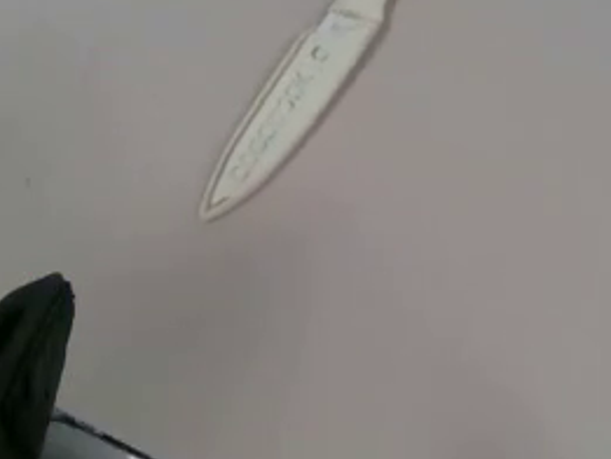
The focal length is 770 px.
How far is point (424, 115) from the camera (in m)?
0.315
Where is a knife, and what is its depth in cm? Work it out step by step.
Location: (317, 71)
Opposite edges: (304, 32), (357, 71)
Size in pixels = sqrt((357 - 304)^2 + (71 - 32)^2) = 66 px
Real size: about 2.8 cm
Depth = focal length * real size / size in pixels = 770 * 2.8 / 66 = 32.7 cm
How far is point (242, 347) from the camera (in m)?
0.304
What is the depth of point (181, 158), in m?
0.322
